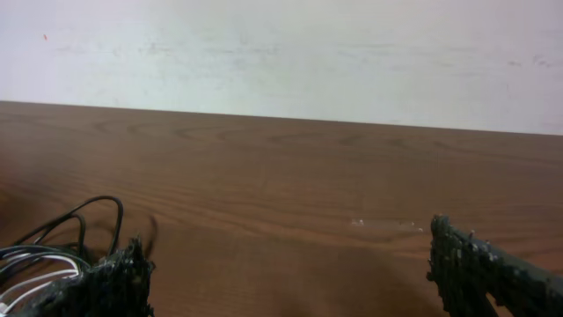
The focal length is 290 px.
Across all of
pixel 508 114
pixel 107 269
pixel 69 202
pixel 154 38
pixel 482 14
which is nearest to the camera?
pixel 107 269

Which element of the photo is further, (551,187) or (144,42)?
(144,42)

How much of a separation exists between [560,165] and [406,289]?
0.394 metres

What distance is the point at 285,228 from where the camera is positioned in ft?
1.131

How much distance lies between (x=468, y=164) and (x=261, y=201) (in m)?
0.344

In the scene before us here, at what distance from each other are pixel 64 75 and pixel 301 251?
2.394ft

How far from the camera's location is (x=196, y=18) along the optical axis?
1.860 ft

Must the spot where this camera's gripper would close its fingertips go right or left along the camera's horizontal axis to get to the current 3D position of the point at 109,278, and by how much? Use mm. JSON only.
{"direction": "left", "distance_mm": 47}

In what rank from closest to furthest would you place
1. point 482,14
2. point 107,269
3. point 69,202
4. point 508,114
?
point 107,269 < point 69,202 < point 482,14 < point 508,114

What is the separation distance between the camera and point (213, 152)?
50.6cm

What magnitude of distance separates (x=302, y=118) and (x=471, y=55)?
332mm

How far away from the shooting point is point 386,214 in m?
0.362

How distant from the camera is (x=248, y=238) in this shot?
33.1 cm

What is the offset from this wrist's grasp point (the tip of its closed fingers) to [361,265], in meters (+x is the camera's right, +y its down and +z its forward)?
(0.087, 0.078, 0.201)

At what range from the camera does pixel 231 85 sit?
0.620 metres

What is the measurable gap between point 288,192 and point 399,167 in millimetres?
190

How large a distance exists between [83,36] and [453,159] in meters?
0.795

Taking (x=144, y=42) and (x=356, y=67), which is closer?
(x=356, y=67)

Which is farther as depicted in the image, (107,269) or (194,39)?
(194,39)

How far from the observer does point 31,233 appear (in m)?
0.338

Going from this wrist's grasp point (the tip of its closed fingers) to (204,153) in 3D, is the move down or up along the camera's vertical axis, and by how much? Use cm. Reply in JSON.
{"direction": "up", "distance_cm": 4.1}

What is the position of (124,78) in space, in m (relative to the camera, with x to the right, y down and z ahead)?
(-0.360, -0.183, 0.662)

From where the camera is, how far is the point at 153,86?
0.657 meters

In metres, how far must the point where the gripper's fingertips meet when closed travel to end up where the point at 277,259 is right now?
0.224

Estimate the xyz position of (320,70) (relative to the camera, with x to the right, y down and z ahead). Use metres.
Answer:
(0.083, -0.174, 0.568)

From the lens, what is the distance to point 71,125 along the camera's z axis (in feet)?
2.030

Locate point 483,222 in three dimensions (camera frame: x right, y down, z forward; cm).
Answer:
(25.1, 8.0, 34.6)
